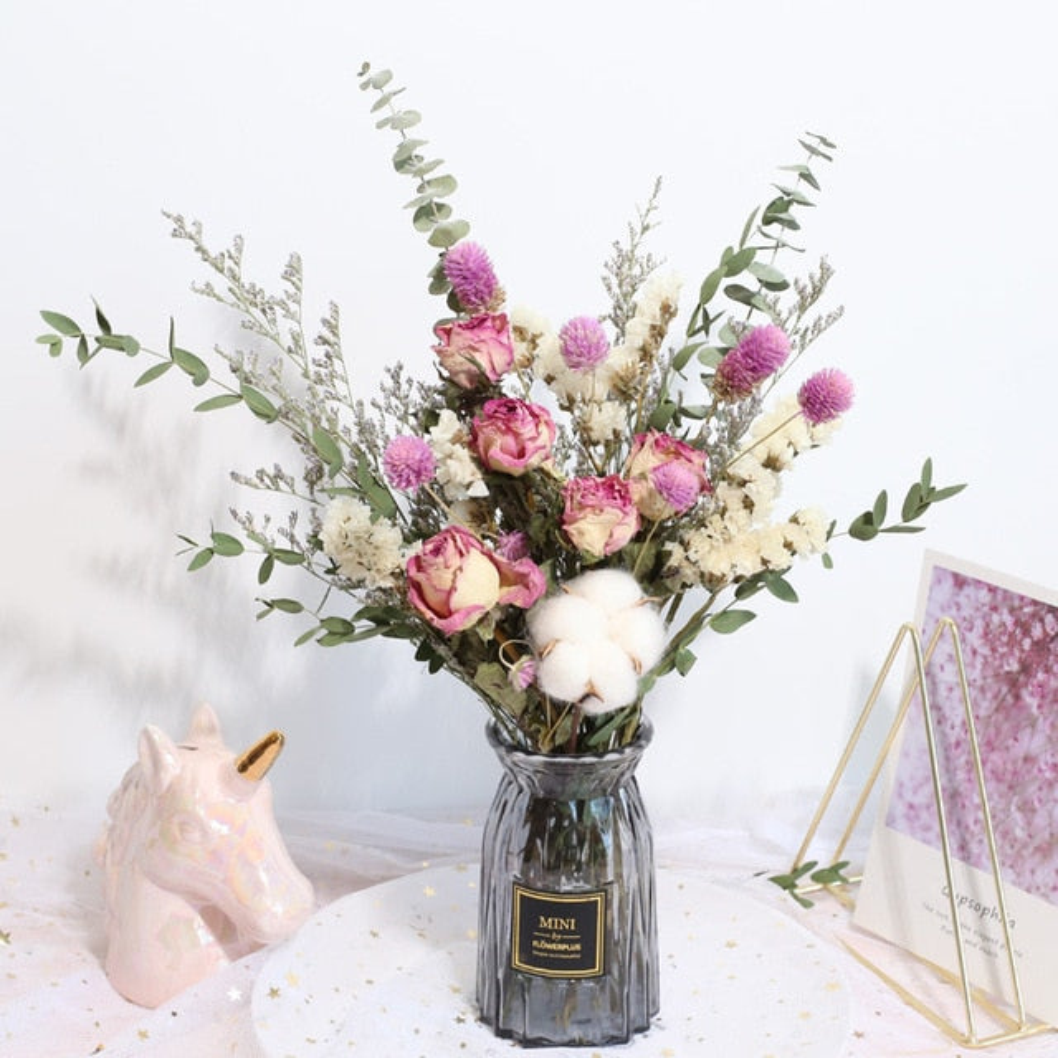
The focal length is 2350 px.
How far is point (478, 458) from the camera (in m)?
1.012
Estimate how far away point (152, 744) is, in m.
1.129
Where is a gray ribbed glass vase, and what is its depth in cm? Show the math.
Position in the image: (567, 901)
Edges: (567, 759), (567, 1043)
Apparent size = 1043 - 759 = 284 px
Actual size: about 13.0 cm
Distance = focal length * actual size / apparent size = 2350 * 13.0 / 284 = 107.6 cm
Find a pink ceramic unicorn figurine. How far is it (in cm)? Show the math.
Position in the image: (195, 862)
Edges: (162, 1000), (212, 710)
Apparent size = sqrt((212 - 162)^2 + (1000 - 710)^2) = 294 px
Actual size: about 14.3 cm
Distance = focal length * actual size / apparent size = 2350 * 14.3 / 294 = 114.3 cm
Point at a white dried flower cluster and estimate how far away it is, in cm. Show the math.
Position in the image: (752, 509)
Edges: (705, 586), (807, 422)
Apparent size = sqrt((807 - 705)^2 + (586 - 422)^2) = 193 px
Actual size: about 8.4 cm
Distance = focal length * actual size / apparent size = 2350 * 8.4 / 193 = 102.3 cm
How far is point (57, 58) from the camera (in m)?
1.219
